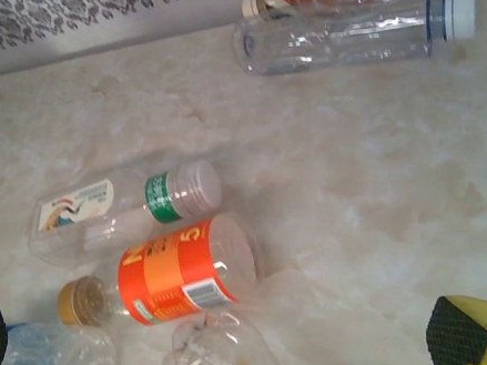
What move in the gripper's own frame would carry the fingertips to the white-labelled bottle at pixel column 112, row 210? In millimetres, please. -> Left: 79 millimeters, then down: 112 millimeters, then forward: 214 millimeters.
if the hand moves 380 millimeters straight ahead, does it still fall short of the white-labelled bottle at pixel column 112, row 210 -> No.
